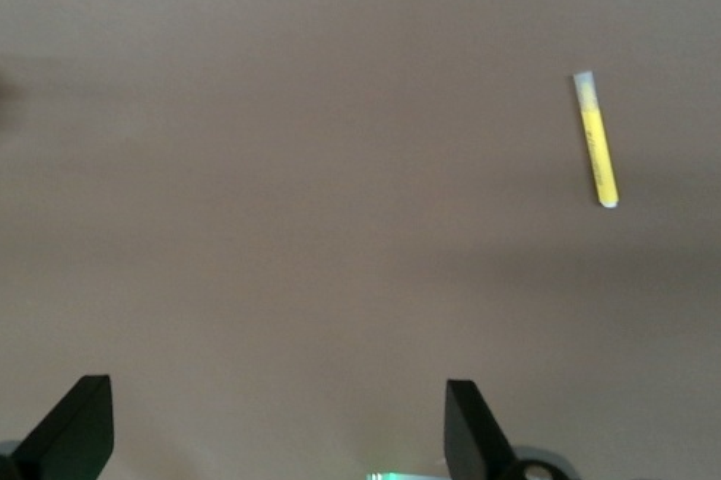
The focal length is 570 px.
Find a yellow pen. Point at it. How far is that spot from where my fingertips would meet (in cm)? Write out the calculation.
Where the fingertips would meet: pixel (284, 391), depth ≈ 16.4 cm
Yellow pen: pixel (591, 118), depth ≈ 52.1 cm
Forward = object depth - fingertip depth = 52.1 - 16.4 = 35.7 cm
Right of the fingertips ≈ 26.1 cm
Down from the fingertips ≈ -12.2 cm
Distance = √(forward² + right² + down²) = √(35.7² + 26.1² + (-12.2)²) = 45.9 cm
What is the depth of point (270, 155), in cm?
57.1
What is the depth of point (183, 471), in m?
0.690
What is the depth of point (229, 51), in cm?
54.8
